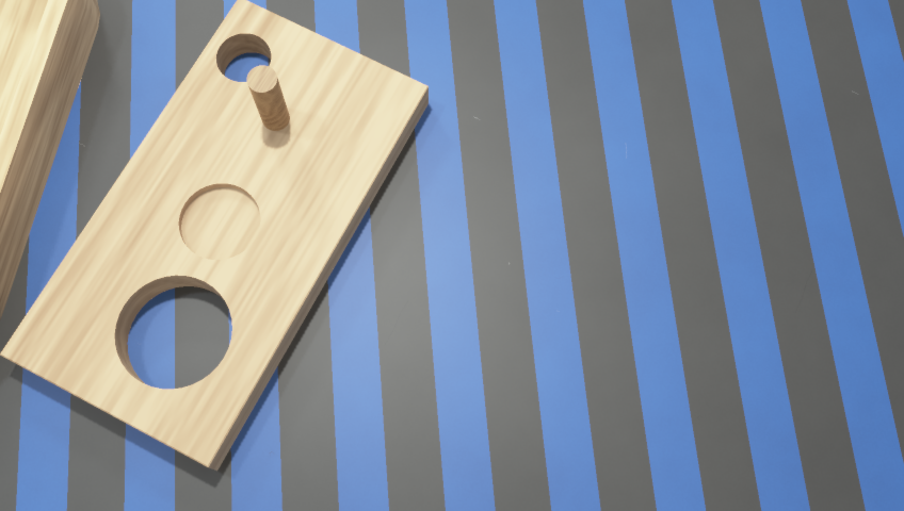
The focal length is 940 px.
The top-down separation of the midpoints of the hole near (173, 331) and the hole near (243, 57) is 12.6 centimetres.
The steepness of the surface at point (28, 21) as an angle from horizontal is 0°.
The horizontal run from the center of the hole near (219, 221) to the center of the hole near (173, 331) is 5.0 centimetres.
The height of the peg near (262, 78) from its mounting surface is 3.6 centimetres.
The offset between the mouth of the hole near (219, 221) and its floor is 0.4 centimetres.
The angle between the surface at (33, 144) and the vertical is 0°.
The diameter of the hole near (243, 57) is 2.4 centimetres.
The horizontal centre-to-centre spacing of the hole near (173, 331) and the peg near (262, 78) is 10.1 centimetres.
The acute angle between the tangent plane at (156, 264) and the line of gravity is 90°.
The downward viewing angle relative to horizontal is 73°.
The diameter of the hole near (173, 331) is 4.7 centimetres.
